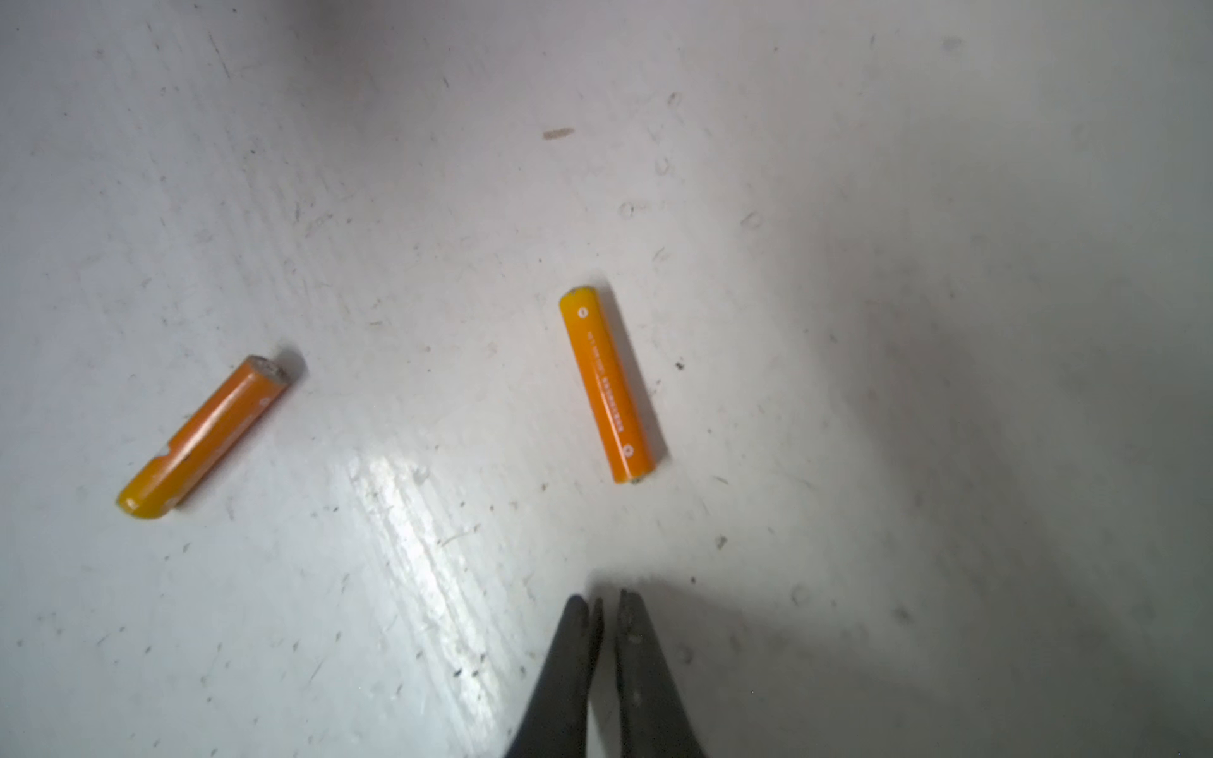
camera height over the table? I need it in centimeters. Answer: 10.4
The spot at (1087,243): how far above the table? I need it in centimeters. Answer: 0.0
